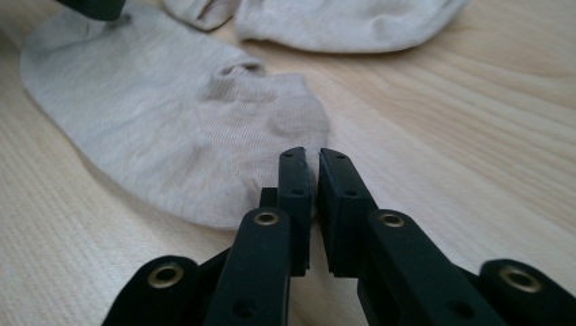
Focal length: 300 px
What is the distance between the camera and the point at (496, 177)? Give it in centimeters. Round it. 12cm
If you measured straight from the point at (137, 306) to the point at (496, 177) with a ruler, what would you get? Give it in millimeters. 128mm
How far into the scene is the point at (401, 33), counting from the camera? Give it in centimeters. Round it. 15cm
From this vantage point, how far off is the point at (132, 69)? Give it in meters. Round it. 0.15m
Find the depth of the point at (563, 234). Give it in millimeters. 105mm
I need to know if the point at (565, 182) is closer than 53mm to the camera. No
